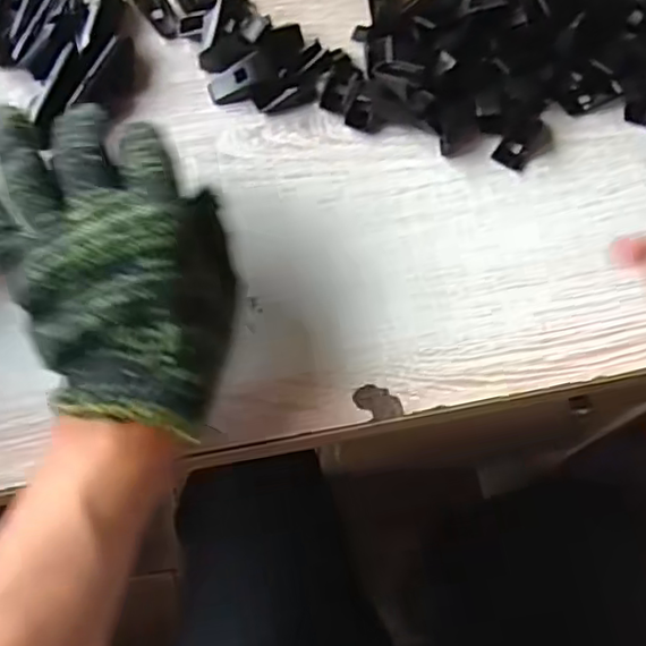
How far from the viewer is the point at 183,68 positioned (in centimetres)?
47.5

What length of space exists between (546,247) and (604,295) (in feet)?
0.142

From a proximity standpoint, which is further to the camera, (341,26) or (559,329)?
(341,26)

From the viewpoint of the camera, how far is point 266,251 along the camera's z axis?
42.2 centimetres

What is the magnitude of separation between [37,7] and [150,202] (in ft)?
0.732

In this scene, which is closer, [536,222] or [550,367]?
[550,367]

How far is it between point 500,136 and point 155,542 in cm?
52.9

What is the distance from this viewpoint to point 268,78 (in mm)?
454

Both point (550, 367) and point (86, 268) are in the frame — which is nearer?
point (86, 268)

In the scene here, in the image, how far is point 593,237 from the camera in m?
0.438

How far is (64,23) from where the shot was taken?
45.5 centimetres

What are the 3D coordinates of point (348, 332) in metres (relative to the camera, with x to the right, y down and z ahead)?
(0.014, 0.006, 0.410)

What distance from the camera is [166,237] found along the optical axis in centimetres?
32.2

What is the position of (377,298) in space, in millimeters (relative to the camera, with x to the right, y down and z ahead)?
(31, -14, 419)

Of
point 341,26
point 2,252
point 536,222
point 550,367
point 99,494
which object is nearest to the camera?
point 99,494

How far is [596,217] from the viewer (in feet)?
1.459

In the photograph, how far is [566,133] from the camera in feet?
1.539

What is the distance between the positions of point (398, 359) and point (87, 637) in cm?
21.3

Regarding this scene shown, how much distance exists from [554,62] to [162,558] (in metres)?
0.583

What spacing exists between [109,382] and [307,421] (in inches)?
4.46

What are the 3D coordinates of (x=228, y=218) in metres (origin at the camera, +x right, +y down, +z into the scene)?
(-0.056, -0.062, 0.422)

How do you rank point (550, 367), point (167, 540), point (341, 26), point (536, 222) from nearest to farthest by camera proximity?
point (550, 367) < point (536, 222) < point (341, 26) < point (167, 540)

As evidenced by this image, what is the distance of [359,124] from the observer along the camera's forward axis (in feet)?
1.515
